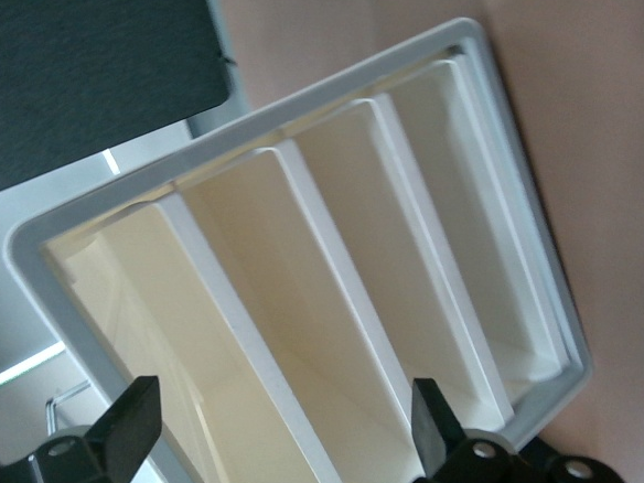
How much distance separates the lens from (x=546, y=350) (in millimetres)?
339

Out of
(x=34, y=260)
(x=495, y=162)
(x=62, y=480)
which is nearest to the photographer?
(x=62, y=480)

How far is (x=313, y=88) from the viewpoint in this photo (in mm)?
228

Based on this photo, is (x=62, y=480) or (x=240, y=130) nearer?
(x=62, y=480)

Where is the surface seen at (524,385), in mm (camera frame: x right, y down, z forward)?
(161, 114, 341)

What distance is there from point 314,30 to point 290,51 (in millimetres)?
68

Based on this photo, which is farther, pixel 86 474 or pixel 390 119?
pixel 390 119

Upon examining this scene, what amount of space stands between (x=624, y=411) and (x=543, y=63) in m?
0.270

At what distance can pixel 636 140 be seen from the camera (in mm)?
235

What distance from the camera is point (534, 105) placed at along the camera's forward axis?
27.6 centimetres

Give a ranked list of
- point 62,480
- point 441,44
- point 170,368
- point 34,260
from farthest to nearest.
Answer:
point 441,44 → point 170,368 → point 34,260 → point 62,480

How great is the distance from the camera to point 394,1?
33.2cm

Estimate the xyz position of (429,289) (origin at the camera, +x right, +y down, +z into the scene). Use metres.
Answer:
(0.077, 0.035, 0.309)

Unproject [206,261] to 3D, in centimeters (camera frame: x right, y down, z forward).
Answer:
(-5.7, 1.0, 21.0)

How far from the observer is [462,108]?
0.291 m

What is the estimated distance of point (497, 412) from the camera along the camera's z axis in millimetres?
315

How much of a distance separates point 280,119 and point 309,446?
0.181 m

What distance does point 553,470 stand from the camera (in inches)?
3.94

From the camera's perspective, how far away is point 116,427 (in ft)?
0.379

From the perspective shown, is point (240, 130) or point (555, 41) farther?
point (555, 41)

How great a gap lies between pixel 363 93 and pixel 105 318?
185mm

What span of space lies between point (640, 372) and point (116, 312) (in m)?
0.346

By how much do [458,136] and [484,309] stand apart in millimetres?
156
